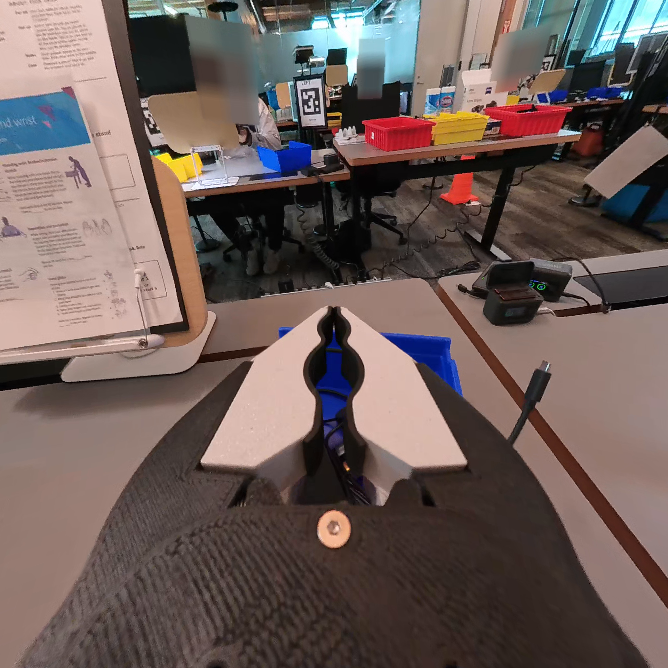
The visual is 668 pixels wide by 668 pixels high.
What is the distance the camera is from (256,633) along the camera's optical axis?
39mm

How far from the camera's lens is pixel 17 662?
0.743 feet

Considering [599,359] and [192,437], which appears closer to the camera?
[192,437]

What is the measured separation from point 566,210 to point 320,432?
3595mm

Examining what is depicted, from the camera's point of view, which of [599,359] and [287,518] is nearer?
[287,518]

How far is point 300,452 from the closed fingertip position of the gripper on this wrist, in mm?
94

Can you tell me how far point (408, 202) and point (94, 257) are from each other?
3.337m

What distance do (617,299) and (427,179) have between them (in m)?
3.875

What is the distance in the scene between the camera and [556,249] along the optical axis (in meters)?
2.108

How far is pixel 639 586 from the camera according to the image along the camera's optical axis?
0.237 m

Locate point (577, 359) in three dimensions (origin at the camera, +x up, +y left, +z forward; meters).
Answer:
(-0.039, -0.370, 0.426)

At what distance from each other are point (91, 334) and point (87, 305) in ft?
0.121

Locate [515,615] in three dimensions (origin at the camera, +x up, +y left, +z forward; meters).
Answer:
(-0.041, -0.026, 0.041)

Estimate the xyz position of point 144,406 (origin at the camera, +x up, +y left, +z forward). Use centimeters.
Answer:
(-10.7, 27.8, 41.0)

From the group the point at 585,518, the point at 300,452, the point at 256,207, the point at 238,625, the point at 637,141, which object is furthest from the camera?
the point at 637,141

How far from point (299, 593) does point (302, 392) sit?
0.151 ft

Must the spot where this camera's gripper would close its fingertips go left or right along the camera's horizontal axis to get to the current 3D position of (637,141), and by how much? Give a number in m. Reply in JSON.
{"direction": "right", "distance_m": 2.269}

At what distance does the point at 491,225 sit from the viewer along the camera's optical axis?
2070mm

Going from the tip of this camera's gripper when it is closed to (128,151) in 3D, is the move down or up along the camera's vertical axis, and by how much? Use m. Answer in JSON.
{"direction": "up", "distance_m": 0.196}

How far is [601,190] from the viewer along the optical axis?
2.322 meters

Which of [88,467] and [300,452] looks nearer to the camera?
[300,452]

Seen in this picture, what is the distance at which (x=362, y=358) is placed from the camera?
9.7cm

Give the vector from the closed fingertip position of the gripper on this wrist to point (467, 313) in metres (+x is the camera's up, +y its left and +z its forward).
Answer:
(0.023, -0.248, 0.370)

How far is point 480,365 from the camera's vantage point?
42.7cm

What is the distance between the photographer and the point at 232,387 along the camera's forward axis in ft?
0.277

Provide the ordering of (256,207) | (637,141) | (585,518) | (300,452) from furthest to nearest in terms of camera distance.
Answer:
(637,141), (256,207), (585,518), (300,452)

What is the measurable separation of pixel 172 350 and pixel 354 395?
0.503 metres
